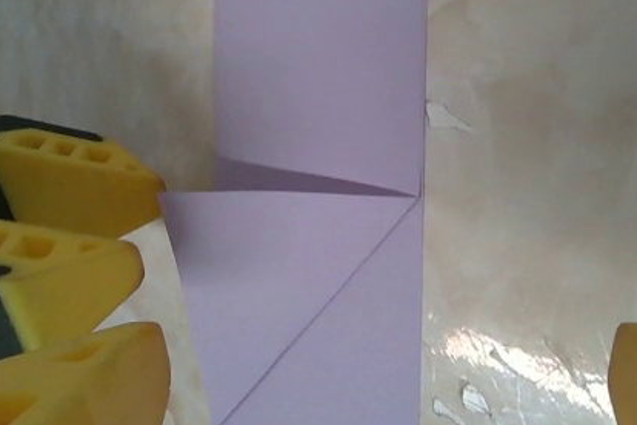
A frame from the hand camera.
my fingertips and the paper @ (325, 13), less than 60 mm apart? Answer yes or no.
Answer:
no
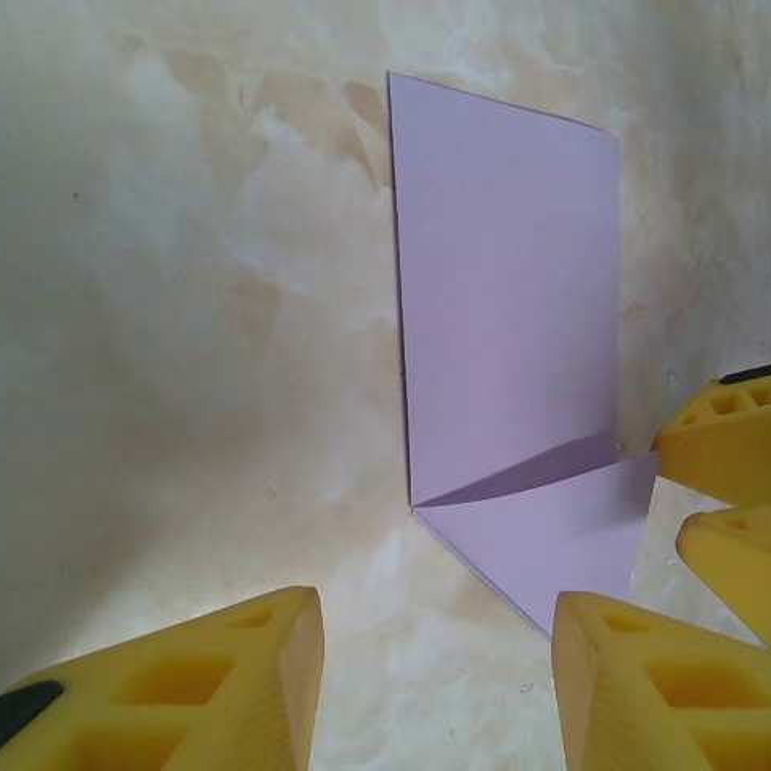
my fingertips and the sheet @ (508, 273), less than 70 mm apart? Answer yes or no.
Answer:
no
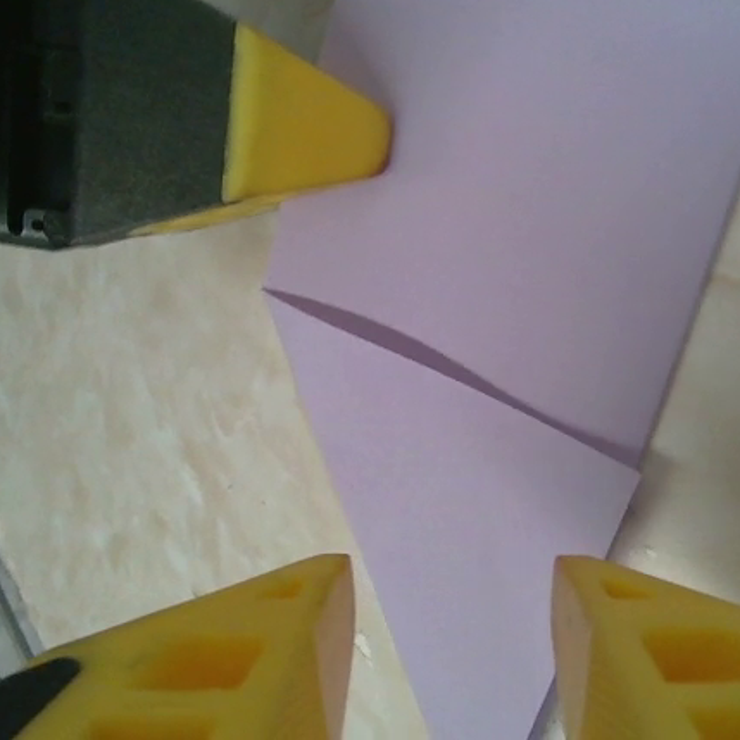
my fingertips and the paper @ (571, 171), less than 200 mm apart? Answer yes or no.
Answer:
yes
